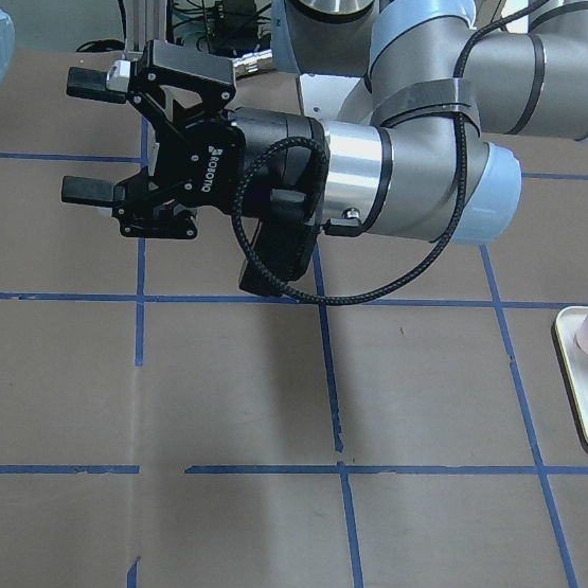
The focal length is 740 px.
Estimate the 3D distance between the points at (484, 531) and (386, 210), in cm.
47.7
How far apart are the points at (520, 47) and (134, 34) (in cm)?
74.7
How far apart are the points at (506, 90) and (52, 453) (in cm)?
59.3
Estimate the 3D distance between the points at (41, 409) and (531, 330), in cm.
64.2
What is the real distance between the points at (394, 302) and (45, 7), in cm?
182.2
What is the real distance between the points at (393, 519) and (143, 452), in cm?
29.5
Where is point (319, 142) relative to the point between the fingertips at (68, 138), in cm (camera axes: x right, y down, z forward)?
17.2, 0.4, -0.3
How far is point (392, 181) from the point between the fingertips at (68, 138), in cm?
22.5
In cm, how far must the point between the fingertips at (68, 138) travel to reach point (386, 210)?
22.7
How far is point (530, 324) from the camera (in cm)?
98.0
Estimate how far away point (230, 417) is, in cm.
89.0
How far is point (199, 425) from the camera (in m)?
0.885
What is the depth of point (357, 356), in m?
0.942
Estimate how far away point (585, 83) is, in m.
0.549
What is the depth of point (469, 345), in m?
0.955
